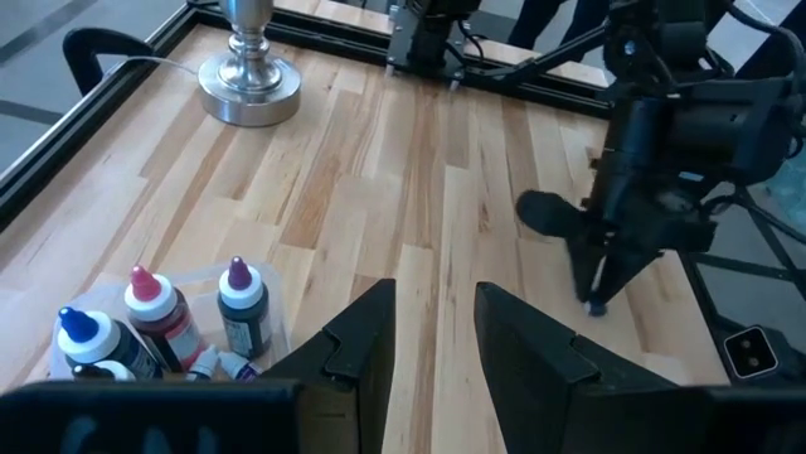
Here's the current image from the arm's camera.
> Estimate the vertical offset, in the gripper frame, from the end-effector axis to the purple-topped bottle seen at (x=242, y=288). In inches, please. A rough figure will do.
For the arm to point straight at the purple-topped bottle seen at (x=242, y=288), its up/down shift in the gripper frame is 3 inches down.
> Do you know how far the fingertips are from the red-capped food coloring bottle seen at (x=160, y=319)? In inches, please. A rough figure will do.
The distance separating the red-capped food coloring bottle seen at (x=160, y=319) from the fingertips is 9 inches.
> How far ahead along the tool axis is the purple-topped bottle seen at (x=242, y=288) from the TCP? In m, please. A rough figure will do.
For the fingertips to be even with the purple-topped bottle seen at (x=242, y=288), the arm must advance 0.15 metres.
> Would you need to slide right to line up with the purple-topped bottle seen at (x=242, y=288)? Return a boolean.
False
